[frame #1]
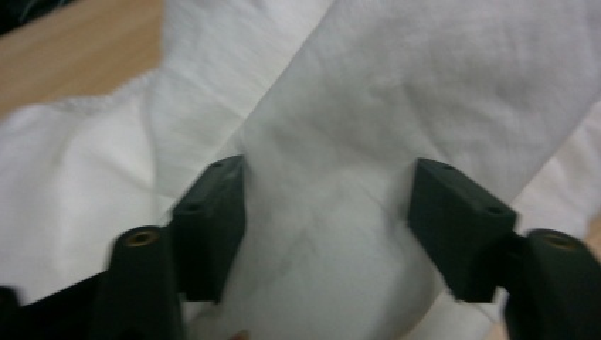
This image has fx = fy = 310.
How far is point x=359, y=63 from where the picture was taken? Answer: 14.2 centimeters
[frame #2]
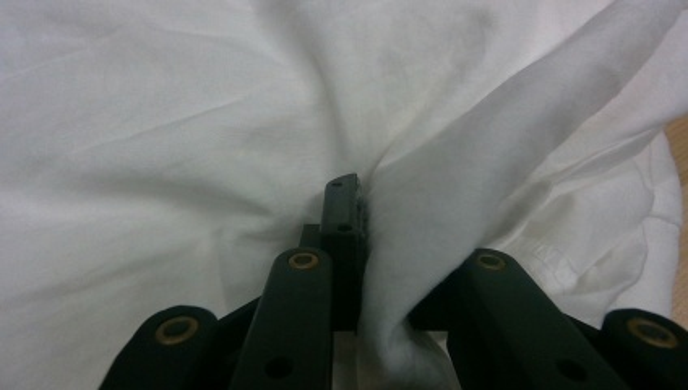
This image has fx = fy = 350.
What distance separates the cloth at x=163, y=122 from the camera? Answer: 14.9 centimeters
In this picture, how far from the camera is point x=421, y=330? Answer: 8.3 centimeters
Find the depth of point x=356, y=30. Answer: 16.2 centimeters
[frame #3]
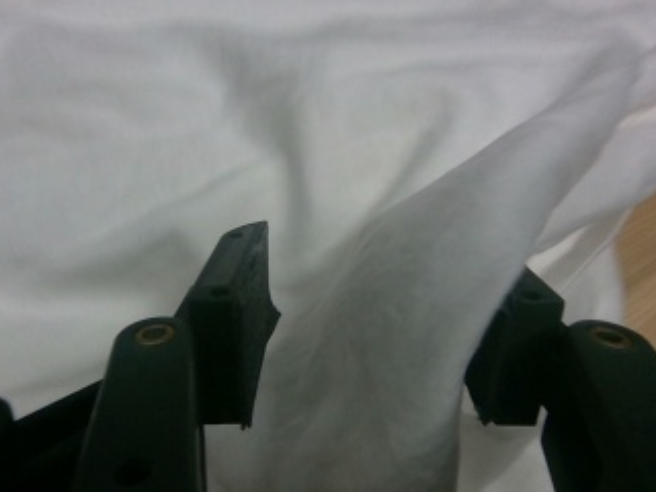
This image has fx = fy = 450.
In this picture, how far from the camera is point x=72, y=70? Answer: 20.3 centimeters
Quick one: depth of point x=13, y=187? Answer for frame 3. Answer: 17.4 centimeters
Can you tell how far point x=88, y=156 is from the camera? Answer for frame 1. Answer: 20.6 centimeters
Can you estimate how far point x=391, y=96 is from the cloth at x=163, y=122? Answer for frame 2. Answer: 10.0 centimeters
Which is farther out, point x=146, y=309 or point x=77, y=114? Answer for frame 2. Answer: point x=77, y=114
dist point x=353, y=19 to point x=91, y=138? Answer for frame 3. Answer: 14.6 centimeters
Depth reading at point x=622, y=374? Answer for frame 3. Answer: 6.4 centimeters
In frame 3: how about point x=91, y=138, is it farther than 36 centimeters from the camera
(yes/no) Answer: no
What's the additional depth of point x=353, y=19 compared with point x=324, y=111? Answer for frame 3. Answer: 3.5 centimeters
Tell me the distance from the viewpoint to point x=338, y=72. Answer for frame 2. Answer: 15.4 centimeters
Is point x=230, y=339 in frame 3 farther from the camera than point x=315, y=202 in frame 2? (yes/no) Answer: no
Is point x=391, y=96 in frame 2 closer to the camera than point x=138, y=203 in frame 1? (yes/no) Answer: yes
